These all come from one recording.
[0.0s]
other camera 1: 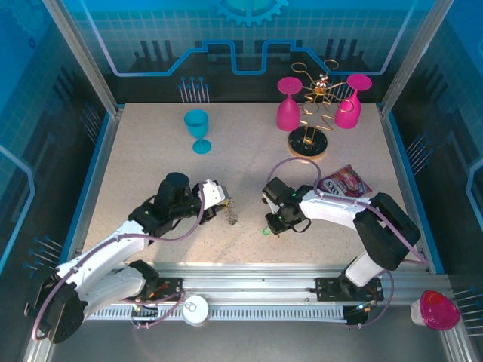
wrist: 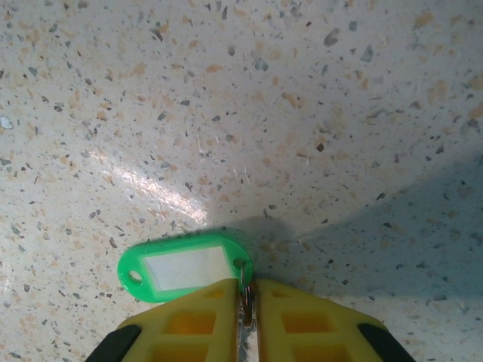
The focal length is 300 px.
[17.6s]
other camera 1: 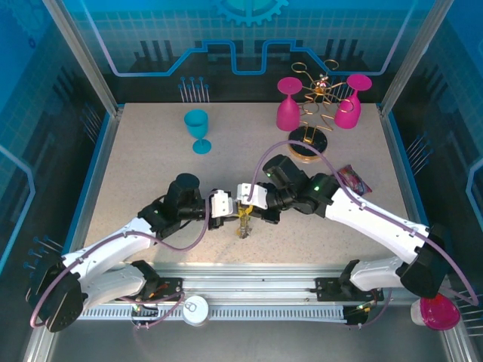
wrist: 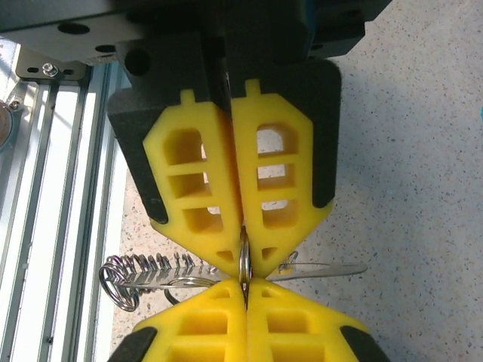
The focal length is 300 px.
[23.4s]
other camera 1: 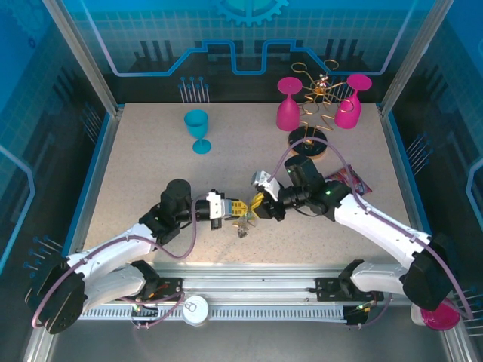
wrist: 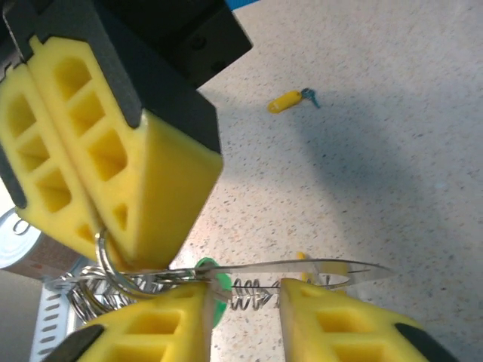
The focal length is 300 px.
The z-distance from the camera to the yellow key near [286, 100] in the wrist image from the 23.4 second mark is 39.3 centimeters.
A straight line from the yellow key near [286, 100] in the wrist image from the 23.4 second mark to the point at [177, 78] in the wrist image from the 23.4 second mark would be 31.9 centimeters long.
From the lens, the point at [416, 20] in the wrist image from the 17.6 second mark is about 40.2 centimeters away.
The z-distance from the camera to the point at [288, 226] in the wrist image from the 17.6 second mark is 8.8 centimeters.
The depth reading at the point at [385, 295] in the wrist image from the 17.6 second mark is 29.2 centimeters.
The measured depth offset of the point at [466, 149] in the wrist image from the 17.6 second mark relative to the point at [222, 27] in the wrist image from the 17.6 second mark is 28.5 centimeters.
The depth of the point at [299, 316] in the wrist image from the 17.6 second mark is 7.1 centimeters.
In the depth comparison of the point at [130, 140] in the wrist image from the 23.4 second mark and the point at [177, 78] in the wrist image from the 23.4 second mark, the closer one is the point at [130, 140] in the wrist image from the 23.4 second mark.
